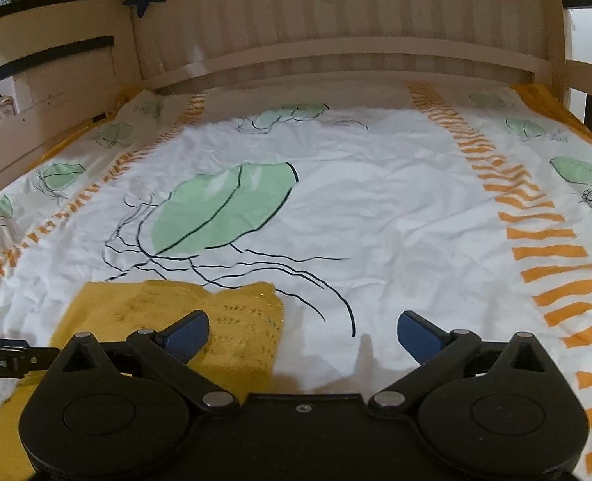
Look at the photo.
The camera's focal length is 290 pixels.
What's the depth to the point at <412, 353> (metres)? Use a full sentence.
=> The camera sees the point at <412, 353> at a depth of 0.105m.
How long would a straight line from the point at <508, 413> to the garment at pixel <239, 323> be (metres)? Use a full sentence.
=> The actual distance between the point at <508, 413> and the garment at pixel <239, 323> is close to 0.146m.
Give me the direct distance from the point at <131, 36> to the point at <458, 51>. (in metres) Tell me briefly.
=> Straight-line distance, the point at <131, 36> to the point at <458, 51>: 1.391m.
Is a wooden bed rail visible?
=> yes
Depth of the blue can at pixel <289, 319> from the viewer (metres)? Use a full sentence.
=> This photo doesn't show any blue can.
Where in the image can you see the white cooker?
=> I don't see a white cooker.
